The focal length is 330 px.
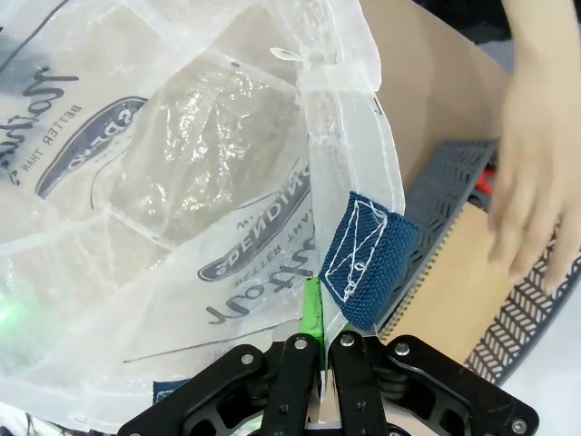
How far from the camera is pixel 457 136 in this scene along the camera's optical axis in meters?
0.352

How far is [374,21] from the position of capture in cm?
32.6

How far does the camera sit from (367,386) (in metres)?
0.078

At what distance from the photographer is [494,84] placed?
1.086 ft

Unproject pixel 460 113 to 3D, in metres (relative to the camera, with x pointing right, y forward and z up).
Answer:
(0.211, 0.345, 0.137)

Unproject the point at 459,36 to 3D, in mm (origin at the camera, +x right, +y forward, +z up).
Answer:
(215, 320, 235)

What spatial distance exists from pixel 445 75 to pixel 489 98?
67 millimetres

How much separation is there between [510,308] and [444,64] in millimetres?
340

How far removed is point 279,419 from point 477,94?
41.4 centimetres

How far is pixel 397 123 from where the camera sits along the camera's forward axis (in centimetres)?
35.5

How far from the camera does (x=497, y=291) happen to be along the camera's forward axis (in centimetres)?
39.0

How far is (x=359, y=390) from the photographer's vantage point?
78 millimetres

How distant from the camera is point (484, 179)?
1.198ft

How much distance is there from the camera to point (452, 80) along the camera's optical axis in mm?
336

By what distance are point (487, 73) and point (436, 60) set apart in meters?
0.073

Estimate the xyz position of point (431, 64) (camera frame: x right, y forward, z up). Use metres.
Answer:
(0.173, 0.334, 0.193)
